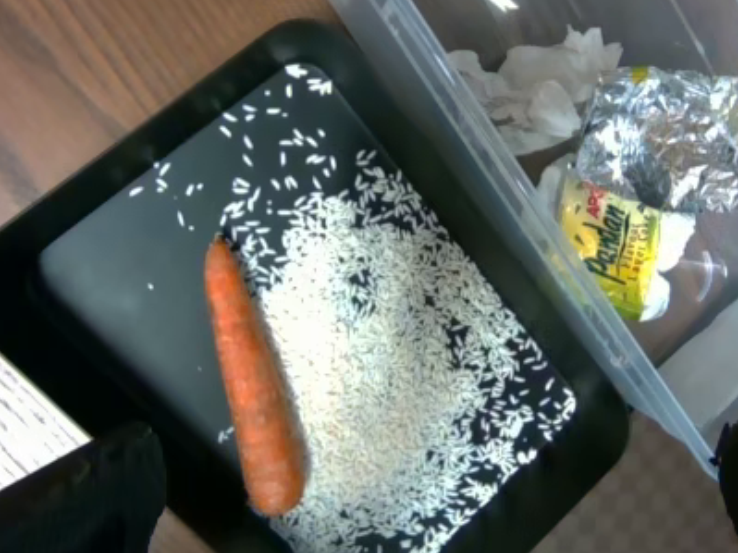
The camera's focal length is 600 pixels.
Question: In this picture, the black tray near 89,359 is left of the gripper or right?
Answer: left

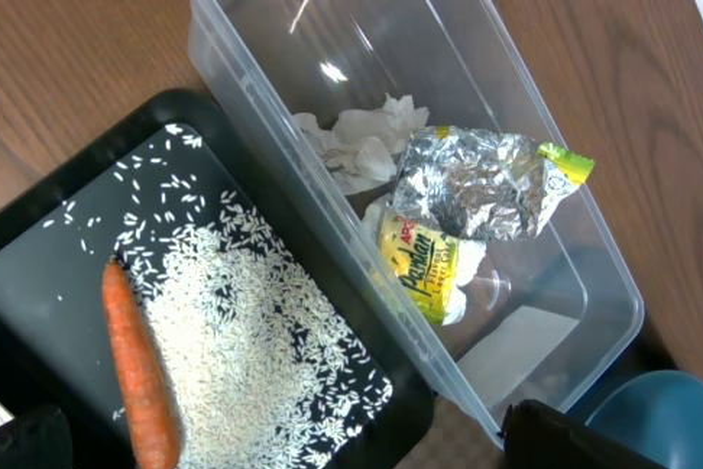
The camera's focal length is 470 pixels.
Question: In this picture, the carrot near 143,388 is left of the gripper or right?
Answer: left

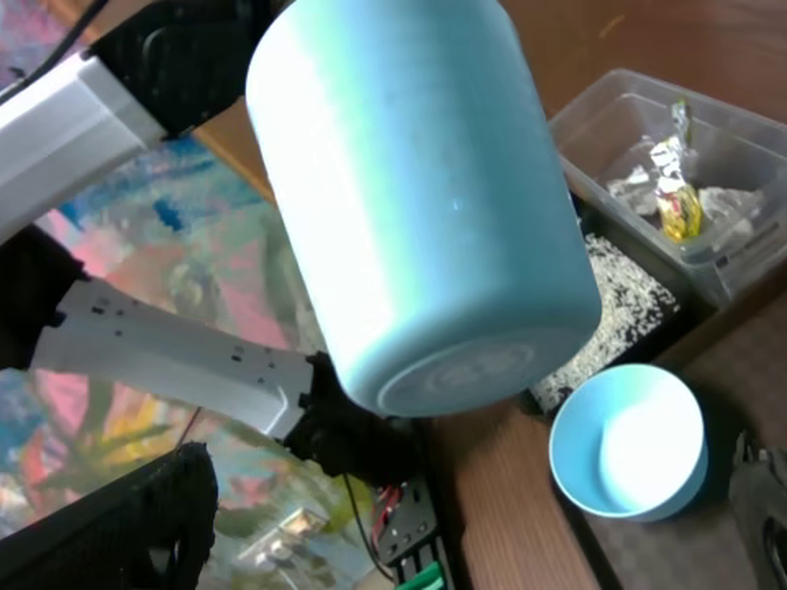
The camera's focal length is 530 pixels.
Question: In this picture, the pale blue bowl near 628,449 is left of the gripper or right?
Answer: right

